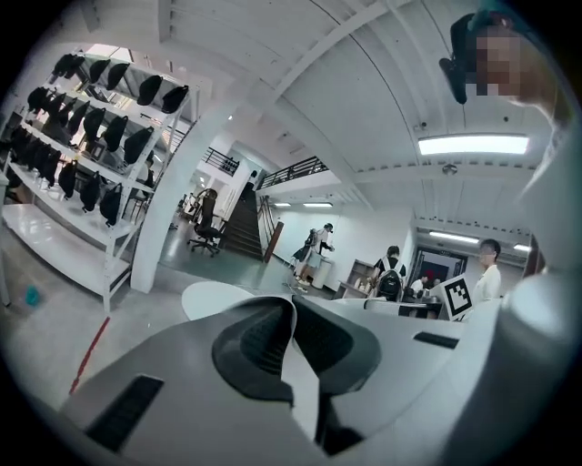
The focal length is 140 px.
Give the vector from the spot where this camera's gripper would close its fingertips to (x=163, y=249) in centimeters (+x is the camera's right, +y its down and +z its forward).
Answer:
(-184.0, 21.7, 146.1)

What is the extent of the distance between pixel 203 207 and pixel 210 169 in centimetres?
526.6

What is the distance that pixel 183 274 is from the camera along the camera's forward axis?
134.0 centimetres

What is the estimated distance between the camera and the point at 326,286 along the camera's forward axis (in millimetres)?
3605

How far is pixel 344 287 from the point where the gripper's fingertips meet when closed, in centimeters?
342.3

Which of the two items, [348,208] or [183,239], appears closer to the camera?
[183,239]

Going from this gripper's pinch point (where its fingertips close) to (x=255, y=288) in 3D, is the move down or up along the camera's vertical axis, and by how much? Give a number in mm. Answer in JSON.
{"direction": "down", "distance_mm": 797}

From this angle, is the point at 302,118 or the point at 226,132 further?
the point at 226,132

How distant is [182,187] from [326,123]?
2.13m

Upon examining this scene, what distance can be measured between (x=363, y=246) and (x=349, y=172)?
186.1 centimetres

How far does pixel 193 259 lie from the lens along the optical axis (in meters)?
1.83

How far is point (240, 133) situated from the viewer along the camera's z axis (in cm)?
638.4

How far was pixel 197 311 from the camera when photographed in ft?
1.59

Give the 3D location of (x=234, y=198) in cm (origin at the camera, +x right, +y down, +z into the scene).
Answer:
(-141.2, -81.6, 329.6)

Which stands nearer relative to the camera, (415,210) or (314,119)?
(314,119)

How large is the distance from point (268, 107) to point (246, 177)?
2122 mm

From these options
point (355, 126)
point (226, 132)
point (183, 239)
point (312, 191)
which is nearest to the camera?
point (355, 126)

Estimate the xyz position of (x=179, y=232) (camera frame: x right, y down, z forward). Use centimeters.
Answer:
(-265.8, 3.4, 280.5)

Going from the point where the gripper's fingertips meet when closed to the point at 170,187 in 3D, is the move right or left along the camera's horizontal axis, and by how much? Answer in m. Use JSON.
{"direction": "left", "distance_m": 1.180}

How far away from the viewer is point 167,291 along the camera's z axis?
49.00 inches

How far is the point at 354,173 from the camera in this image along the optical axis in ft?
8.53

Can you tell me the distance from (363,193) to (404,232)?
1.31 meters

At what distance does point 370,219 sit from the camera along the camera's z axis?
336.2 cm

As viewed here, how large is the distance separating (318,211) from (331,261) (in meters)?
2.05

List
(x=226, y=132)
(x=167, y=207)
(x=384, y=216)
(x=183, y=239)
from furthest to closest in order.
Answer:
(x=226, y=132)
(x=384, y=216)
(x=183, y=239)
(x=167, y=207)

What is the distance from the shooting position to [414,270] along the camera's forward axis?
406.7cm

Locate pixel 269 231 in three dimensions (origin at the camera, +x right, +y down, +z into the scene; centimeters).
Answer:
(-69.9, 1.6, 465.0)
